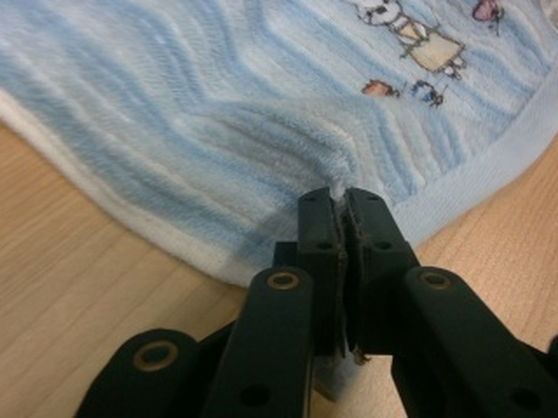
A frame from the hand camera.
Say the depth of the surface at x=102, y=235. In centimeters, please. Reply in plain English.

Depth: 11.3cm.

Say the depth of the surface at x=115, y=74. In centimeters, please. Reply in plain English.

Depth: 13.1cm.

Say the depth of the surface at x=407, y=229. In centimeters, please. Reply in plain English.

Depth: 10.7cm.

